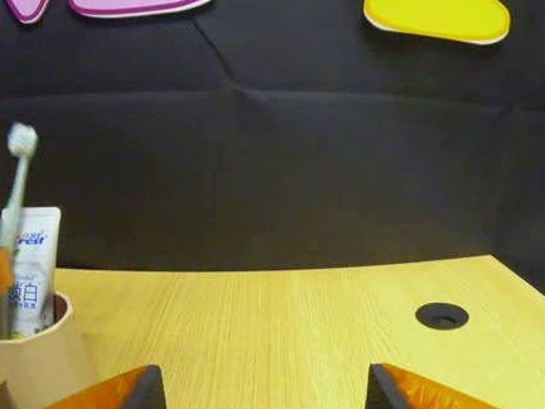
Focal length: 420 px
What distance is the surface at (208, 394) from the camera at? 10.9 in
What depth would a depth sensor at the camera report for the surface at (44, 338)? 8.2 in
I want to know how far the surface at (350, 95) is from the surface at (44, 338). 14.6 in
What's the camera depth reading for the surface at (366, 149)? 17.2 in
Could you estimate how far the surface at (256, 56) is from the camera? 15.0 in
